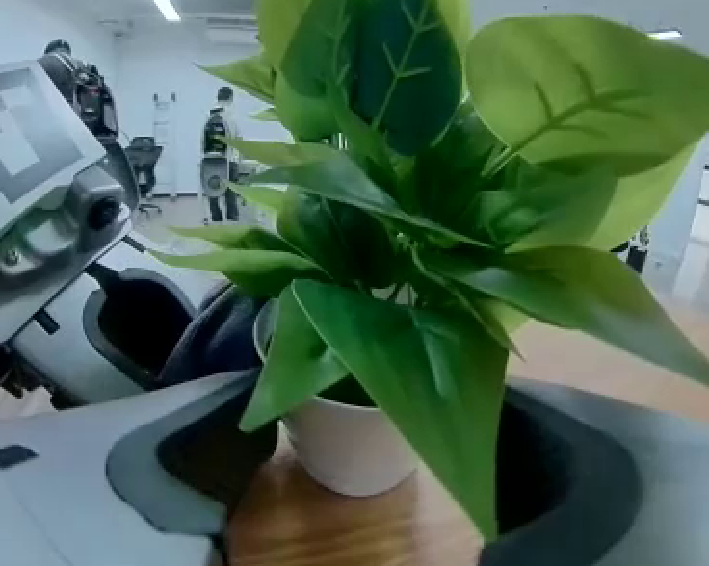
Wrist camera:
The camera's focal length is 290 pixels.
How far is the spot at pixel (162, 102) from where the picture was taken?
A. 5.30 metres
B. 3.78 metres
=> B.
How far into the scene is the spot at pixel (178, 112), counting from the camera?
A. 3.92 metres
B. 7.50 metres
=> A.
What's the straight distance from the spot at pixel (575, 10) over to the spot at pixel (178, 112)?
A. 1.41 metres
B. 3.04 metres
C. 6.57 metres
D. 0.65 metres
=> C.
